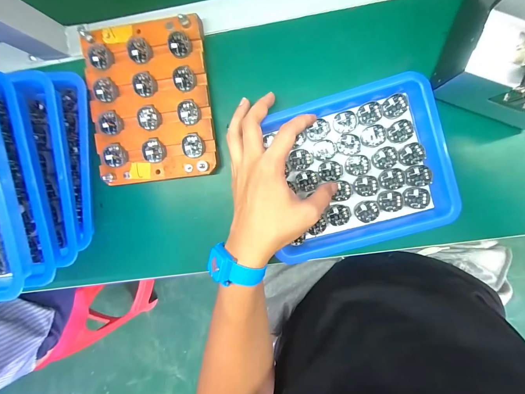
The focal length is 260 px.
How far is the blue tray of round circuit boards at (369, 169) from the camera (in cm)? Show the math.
Edge pixels: (276, 254), (461, 205)
Real size ≈ 22.4 cm
Size in the image = √((461 - 276)² + (254 - 205)²) = 191 px
Distance from the camera = focal length · real size / size in the image = 260 · 22.4 / 191 = 30.5 cm
